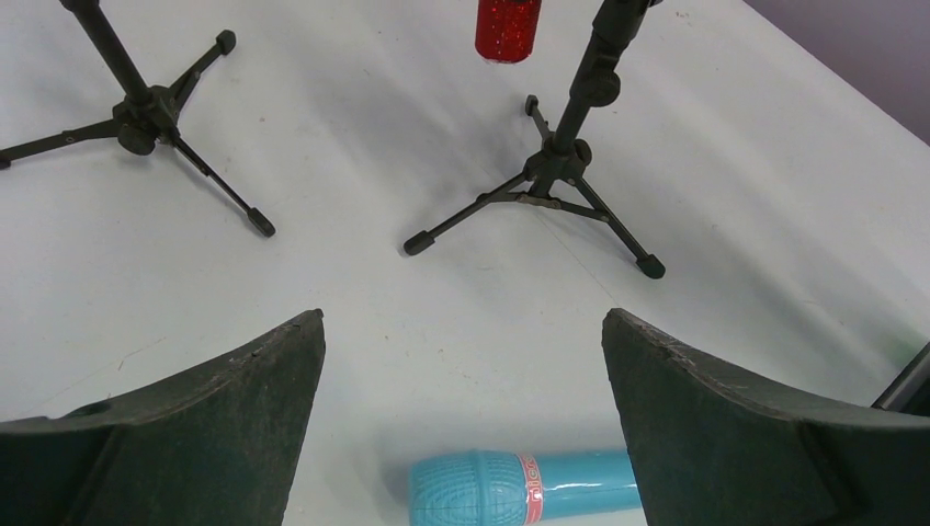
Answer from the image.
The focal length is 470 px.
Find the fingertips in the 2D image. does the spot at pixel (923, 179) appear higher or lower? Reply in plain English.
The spot at pixel (923, 179) is higher in the 2D image.

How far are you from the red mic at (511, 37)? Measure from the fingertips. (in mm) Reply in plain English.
The separation between the fingertips and the red mic at (511, 37) measures 216 millimeters.

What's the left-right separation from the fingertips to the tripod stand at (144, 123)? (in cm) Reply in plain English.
The side offset from the fingertips to the tripod stand at (144, 123) works out to 22.8 centimeters to the left.

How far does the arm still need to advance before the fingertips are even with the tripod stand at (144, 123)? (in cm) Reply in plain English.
The tripod stand at (144, 123) lies ahead of the gripper tips, along the gripper axis, by 20.9 centimeters.

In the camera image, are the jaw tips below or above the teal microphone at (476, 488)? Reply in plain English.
The jaw tips appear above the teal microphone at (476, 488) in the camera image.

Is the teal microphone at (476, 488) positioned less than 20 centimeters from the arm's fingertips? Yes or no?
Yes

